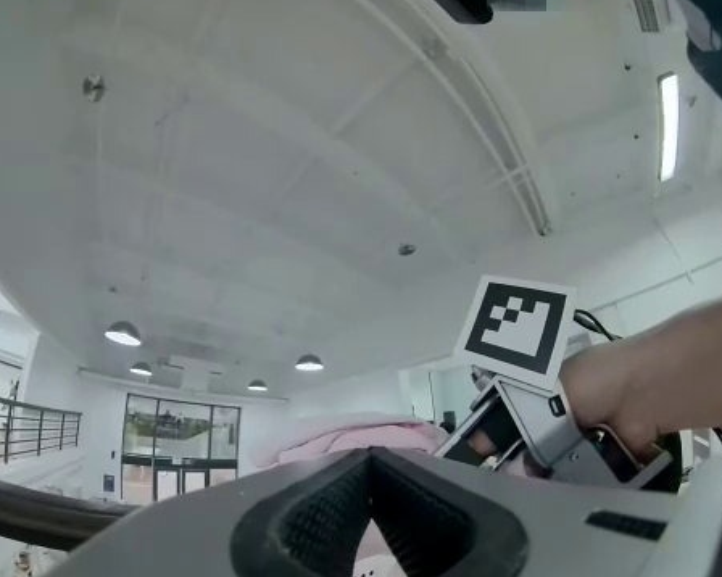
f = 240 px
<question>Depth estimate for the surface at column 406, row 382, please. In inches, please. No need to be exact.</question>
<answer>Maybe 178 inches.</answer>
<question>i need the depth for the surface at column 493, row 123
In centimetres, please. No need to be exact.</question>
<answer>Looks like 192 centimetres.</answer>
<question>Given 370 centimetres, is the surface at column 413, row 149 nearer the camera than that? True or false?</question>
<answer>true</answer>
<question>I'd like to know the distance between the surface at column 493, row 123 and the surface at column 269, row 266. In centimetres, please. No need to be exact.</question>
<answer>That's roughly 349 centimetres.</answer>
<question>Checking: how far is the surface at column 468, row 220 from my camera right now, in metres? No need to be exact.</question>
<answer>3.19 metres or so.</answer>
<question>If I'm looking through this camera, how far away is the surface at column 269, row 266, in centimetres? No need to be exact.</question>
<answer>I'd say 382 centimetres.</answer>
